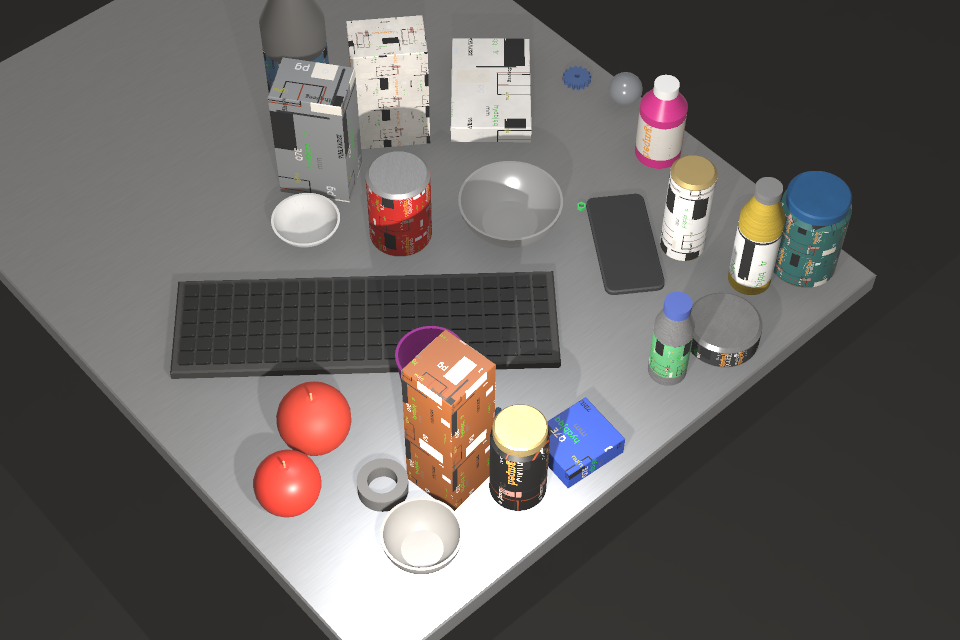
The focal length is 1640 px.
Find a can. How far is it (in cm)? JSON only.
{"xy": [725, 330], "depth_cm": 183.0}
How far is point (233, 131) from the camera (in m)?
2.055
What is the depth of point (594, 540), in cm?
272.2
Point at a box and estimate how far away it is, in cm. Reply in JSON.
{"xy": [390, 80], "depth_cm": 194.8}
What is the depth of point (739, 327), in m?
1.833
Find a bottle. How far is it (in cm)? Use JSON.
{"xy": [661, 124], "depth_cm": 195.9}
